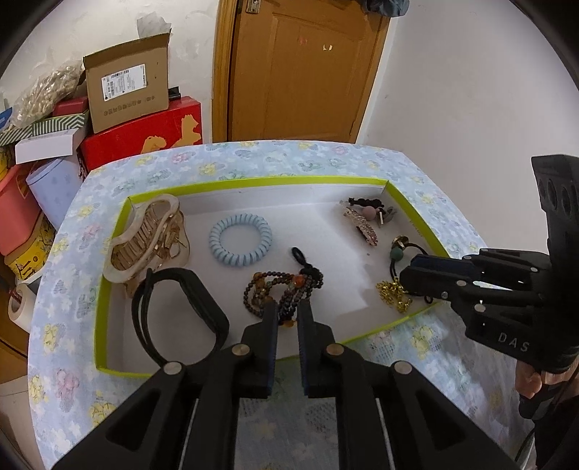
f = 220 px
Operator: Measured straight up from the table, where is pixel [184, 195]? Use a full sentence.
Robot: Pixel [184, 195] is 2.4 cm above the table.
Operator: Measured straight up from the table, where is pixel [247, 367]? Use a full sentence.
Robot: Pixel [247, 367] is 6.0 cm above the table.
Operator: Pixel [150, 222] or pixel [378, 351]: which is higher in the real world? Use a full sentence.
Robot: Of pixel [150, 222] and pixel [378, 351], pixel [150, 222] is higher.
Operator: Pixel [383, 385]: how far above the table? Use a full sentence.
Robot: Measured up from the table, pixel [383, 385] is at 7.1 cm.
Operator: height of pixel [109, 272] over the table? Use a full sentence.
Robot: Measured up from the table, pixel [109, 272] is at 3.7 cm.
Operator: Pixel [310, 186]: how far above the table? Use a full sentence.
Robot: Measured up from the table, pixel [310, 186] is at 2.2 cm.
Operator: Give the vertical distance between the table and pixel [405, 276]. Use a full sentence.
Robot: Measured up from the table, pixel [405, 276] is at 3.6 cm.
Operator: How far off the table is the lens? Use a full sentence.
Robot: The camera is 14.4 cm above the table.
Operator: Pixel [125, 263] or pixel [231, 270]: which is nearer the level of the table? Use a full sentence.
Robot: The one that's lower is pixel [231, 270].
